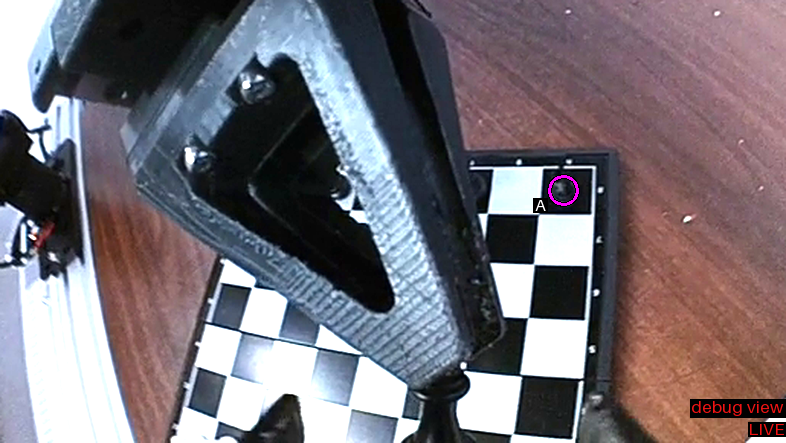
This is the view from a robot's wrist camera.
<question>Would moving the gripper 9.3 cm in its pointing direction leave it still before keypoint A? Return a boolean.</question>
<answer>True</answer>
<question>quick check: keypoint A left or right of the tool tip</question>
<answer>Right</answer>
